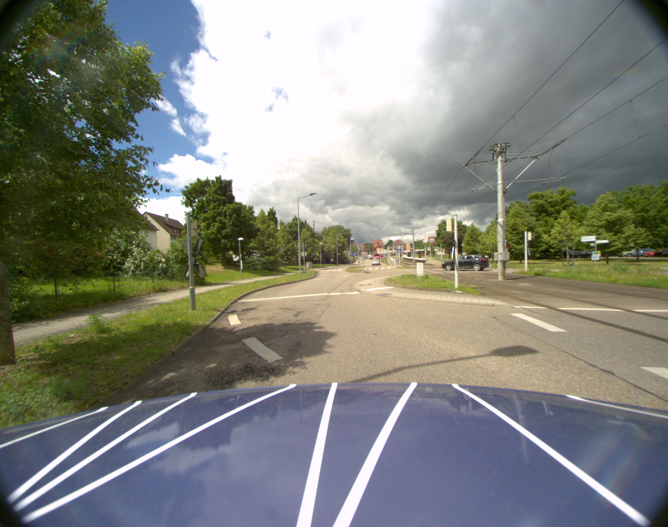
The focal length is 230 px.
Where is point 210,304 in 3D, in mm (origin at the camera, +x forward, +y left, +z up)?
(9428, 5027, -1525)

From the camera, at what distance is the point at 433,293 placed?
32.8 ft

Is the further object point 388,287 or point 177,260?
point 177,260

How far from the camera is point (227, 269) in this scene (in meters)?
26.4

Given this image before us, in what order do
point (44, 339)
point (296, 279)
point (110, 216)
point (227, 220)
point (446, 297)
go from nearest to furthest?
point (110, 216) → point (44, 339) → point (446, 297) → point (296, 279) → point (227, 220)

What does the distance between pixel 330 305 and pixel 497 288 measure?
777 centimetres

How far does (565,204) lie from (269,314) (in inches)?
2246

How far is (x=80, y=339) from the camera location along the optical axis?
15.7 ft

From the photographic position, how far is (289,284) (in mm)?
19403

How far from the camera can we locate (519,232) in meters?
36.4

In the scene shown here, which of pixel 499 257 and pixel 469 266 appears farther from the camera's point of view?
pixel 469 266

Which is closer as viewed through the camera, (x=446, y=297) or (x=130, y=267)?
(x=446, y=297)

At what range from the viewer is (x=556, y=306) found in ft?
22.3

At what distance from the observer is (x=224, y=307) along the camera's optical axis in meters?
9.14

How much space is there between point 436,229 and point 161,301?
80.7 meters

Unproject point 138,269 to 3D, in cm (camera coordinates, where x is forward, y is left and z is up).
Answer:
(1759, 1480, -25)

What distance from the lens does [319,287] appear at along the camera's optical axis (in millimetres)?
15718

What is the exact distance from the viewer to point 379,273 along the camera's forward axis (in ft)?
84.7

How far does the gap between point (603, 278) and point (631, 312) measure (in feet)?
28.5

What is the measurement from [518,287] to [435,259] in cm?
4537

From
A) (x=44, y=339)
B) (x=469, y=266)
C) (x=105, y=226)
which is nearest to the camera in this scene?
(x=105, y=226)

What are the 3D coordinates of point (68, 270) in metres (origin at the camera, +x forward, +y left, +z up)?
(8.05, 9.16, -0.14)

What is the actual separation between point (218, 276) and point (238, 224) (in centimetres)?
651
